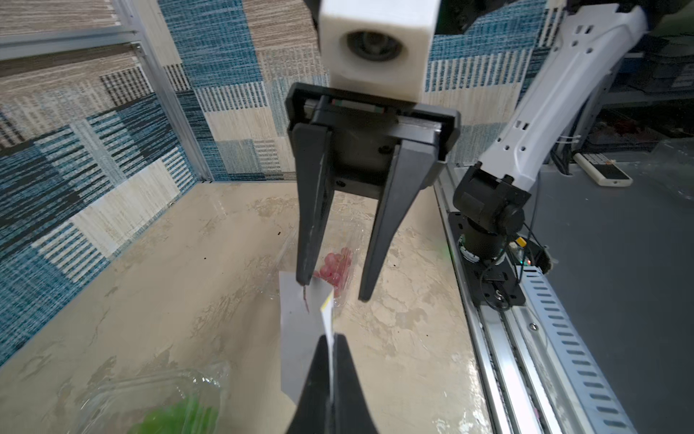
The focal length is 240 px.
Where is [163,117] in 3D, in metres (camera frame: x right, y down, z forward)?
(-0.494, -0.250, 0.698)

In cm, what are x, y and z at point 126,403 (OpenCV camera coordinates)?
(-27.3, 23.7, 31.8)

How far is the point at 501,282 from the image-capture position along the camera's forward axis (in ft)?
1.234

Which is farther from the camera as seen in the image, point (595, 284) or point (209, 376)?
point (595, 284)

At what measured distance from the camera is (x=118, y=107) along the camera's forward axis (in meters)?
0.586

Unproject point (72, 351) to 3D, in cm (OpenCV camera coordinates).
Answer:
(-41.7, 21.0, 38.4)

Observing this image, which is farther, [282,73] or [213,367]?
[282,73]

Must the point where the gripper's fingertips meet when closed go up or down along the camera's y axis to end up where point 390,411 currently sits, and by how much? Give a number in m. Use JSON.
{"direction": "down", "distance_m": 0.167}

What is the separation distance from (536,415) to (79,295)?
2.454ft

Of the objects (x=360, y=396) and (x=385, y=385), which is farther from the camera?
(x=385, y=385)

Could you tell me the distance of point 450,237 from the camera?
470 mm

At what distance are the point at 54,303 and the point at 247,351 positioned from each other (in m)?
0.434

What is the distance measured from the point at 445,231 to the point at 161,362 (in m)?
0.522

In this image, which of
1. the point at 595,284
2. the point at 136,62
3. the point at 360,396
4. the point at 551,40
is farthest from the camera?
the point at 136,62

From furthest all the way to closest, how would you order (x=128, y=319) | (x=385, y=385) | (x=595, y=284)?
1. (x=128, y=319)
2. (x=595, y=284)
3. (x=385, y=385)

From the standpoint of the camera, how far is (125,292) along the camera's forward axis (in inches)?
18.26

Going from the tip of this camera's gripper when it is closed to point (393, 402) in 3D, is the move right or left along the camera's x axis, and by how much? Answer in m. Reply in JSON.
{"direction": "right", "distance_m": 0.068}

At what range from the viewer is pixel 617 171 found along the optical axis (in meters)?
0.537

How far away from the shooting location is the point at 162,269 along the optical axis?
0.501m

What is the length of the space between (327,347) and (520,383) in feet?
1.103

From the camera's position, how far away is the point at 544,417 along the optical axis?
0.262 meters

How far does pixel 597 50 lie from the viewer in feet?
0.884

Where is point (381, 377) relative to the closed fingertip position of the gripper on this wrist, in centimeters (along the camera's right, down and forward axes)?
(5.8, 14.7, 21.2)

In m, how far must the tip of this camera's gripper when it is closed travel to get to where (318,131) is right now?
0.101

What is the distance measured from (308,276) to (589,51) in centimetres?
39.5

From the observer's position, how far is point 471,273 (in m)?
0.398

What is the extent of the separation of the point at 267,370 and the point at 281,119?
567 millimetres
